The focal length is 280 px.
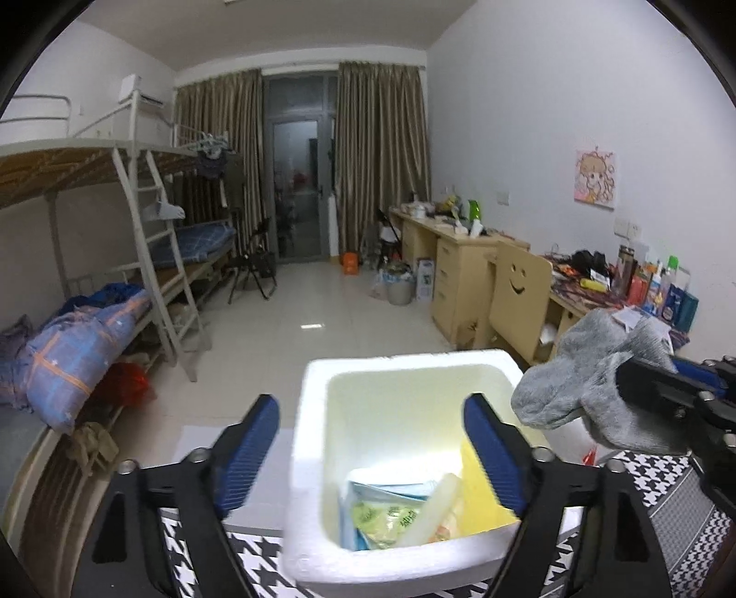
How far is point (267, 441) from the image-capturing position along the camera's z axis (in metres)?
0.097

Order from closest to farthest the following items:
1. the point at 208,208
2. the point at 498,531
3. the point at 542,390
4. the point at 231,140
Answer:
the point at 498,531
the point at 542,390
the point at 231,140
the point at 208,208

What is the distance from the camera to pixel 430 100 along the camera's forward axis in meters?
2.716

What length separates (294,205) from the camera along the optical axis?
334.3cm

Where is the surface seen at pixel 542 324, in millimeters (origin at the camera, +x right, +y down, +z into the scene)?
(640, 18, 916)

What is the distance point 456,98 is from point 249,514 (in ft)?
10.923

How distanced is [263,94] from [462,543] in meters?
4.024

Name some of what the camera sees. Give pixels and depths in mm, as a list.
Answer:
- white foam box (414, 363): 228 mm
- greenish packet (386, 520): 185 mm

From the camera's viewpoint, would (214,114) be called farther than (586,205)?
Yes

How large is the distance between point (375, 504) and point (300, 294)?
2607mm

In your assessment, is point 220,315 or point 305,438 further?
point 220,315

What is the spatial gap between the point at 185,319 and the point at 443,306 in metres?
1.826

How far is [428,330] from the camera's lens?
2.101 metres

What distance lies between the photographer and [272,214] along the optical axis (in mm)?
3309

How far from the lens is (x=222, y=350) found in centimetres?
180.9

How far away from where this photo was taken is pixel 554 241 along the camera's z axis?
1.407 meters

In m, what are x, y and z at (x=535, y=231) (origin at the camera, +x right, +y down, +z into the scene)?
(1.094, -0.586, 1.578)

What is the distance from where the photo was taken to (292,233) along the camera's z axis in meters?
3.500
